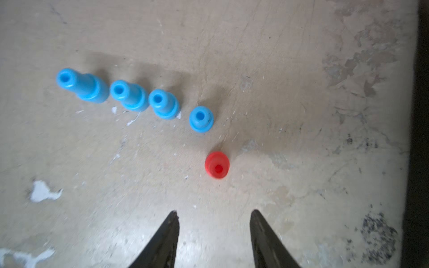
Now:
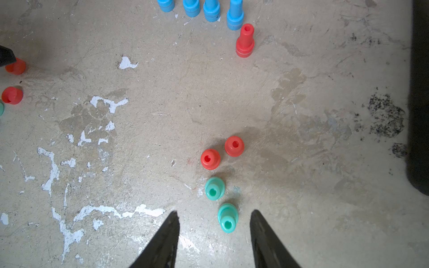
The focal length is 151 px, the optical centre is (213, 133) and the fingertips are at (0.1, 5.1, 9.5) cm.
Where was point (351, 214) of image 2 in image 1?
out of view
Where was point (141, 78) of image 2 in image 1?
[70, 214]
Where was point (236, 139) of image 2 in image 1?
out of view
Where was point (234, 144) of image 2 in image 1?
out of view
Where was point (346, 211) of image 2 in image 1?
out of view
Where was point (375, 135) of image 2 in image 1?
[367, 263]
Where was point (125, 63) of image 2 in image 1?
[40, 192]
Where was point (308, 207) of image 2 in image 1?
out of view
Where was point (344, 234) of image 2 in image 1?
out of view
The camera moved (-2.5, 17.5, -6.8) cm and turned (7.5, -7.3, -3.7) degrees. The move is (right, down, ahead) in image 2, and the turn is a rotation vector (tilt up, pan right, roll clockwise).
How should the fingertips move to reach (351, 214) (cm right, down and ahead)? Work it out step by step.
Same point in image 1: out of view, so can't triangulate
Estimated depth ≈ 18.9 cm
Right of the camera ≈ 17.3 cm
Down from the camera ≈ 9.5 cm
From the fingertips = (right, down, depth) − fingertips = (17.3, 9.5, 18.9) − (0.1, 5.1, 9.5) = (17.2, 4.4, 9.4) cm
If I closed now, would that point be between the fingertips? no
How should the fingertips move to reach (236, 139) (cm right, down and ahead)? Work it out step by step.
Same point in image 1: out of view, so can't triangulate
Estimated depth ≈ 17.7 cm
Right of the camera = (x − centre x) × depth ÷ focal length = (236 − 213) × 17.7 ÷ 151 = 2.7 cm
Down from the camera = (y − centre y) × depth ÷ focal length = (139 − 133) × 17.7 ÷ 151 = 0.7 cm
From the fingertips = (right, down, depth) − fingertips = (2.7, 0.7, 17.7) − (0.1, 5.1, 9.5) = (2.6, -4.4, 8.2) cm
If I closed now, would that point be between the fingertips? no
